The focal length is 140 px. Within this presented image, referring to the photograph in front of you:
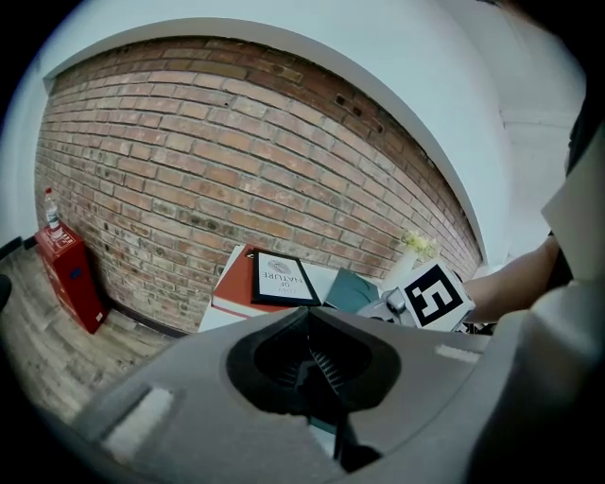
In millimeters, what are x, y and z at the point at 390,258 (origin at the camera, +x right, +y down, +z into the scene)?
(474, 105, 708)

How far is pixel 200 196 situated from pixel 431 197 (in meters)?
1.085

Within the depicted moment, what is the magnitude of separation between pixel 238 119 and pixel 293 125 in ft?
0.582

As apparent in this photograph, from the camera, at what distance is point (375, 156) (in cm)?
48.7

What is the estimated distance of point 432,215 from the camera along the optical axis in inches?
26.63

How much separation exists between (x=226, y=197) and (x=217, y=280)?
0.346 m

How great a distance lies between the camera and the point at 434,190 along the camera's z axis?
2.018ft

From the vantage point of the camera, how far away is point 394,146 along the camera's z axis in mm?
483

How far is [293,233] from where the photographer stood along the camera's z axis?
1.749 feet

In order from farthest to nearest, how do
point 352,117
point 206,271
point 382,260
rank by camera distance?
1. point 382,260
2. point 206,271
3. point 352,117

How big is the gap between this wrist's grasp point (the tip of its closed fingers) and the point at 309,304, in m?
0.203

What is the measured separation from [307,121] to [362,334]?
554 millimetres

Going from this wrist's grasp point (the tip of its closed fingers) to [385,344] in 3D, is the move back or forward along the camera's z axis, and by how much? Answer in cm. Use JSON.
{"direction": "back", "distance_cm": 6.0}

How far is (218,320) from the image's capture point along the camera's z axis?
0.214 metres

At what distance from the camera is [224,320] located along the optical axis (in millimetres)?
221

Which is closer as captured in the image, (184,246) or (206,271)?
(184,246)

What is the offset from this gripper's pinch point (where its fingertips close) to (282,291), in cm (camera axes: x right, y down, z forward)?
(-5.6, 6.1, 19.0)

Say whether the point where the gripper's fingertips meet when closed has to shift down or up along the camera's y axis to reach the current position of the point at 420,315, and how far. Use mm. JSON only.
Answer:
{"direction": "down", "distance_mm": 30}

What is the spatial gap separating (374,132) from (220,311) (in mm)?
738

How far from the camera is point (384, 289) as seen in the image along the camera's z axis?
0.612 metres

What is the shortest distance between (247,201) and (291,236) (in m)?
0.203

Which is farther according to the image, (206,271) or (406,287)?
(206,271)

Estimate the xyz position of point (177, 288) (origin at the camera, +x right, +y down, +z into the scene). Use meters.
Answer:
(-0.579, 0.226, 0.507)

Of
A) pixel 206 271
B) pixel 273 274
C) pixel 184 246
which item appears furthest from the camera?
pixel 206 271

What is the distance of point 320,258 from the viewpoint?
23.66 inches

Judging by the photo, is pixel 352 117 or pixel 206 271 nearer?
pixel 352 117

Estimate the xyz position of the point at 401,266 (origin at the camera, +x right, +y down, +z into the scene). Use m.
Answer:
(0.445, 0.123, 0.577)
